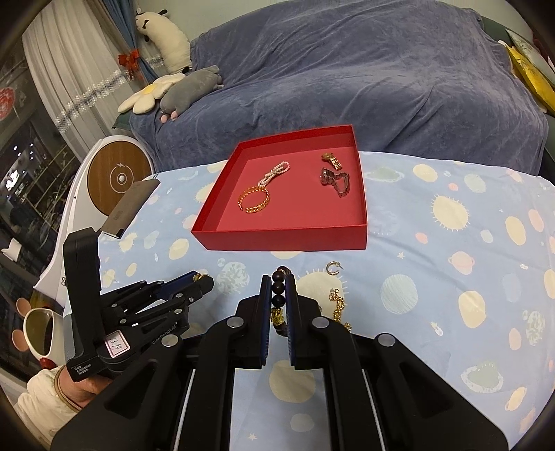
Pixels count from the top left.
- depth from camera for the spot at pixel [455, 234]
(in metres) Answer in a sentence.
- In camera coordinates, the spot at pixel [455, 234] has a depth of 0.21 m.
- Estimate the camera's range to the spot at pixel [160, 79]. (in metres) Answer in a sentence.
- The spot at pixel [160, 79] sits 1.09 m from the camera.
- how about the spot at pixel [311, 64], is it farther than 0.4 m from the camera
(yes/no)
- Yes.
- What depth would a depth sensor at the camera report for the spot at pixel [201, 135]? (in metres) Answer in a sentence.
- By my estimate, the spot at pixel [201, 135] is 0.94 m from the camera.
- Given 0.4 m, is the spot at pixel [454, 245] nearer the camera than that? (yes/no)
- Yes.
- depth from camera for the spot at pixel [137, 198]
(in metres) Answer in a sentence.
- Relative to the camera, the spot at pixel [137, 198] sits at a depth of 0.51 m.
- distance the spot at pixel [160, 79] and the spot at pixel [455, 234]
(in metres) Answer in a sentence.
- The real-world distance between the spot at pixel [160, 79] and the spot at pixel [455, 234] is approximately 1.75 m.
